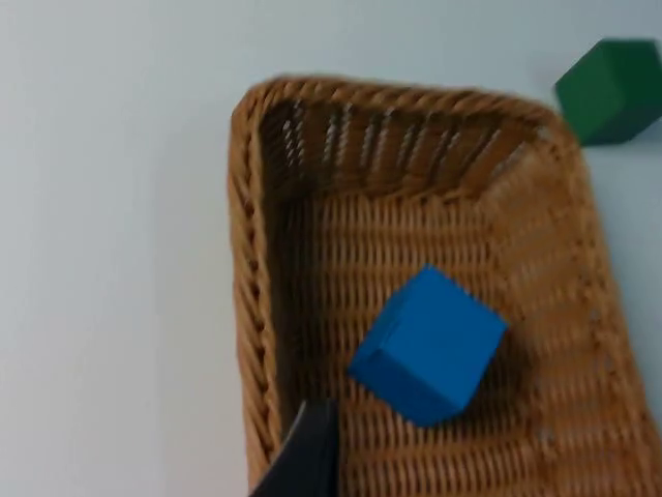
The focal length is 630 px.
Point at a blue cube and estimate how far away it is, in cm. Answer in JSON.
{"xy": [429, 345], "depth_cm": 29.9}
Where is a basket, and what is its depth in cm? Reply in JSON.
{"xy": [260, 312], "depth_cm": 28.1}
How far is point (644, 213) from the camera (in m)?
0.46
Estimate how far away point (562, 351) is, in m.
0.35
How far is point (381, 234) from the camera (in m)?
0.38
